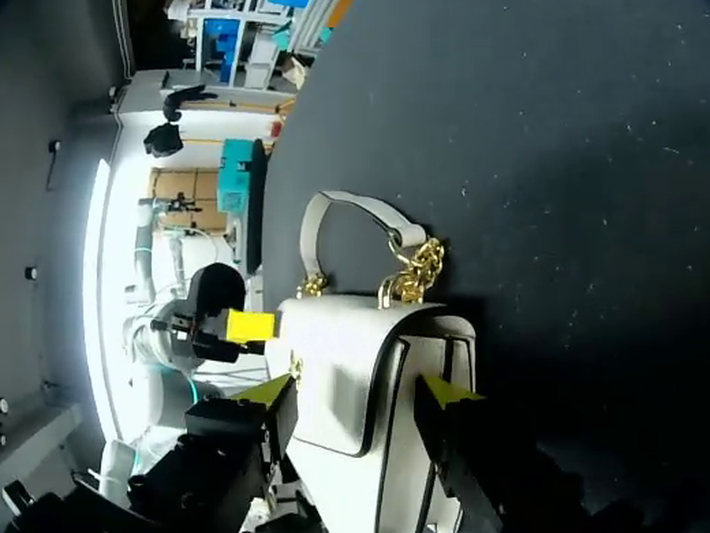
For the spot at pixel x=286, y=495 versus the spot at pixel x=135, y=170, closer to the camera is the spot at pixel x=286, y=495.
Given the spot at pixel x=466, y=163 and the spot at pixel x=391, y=32, the farther one from the lens is the spot at pixel x=391, y=32.
The distance of the spot at pixel x=286, y=495 from the spot at pixel x=201, y=52 is about 488.2 cm.
Measured from the camera, the spot at pixel x=301, y=279 is 36.6 cm away.
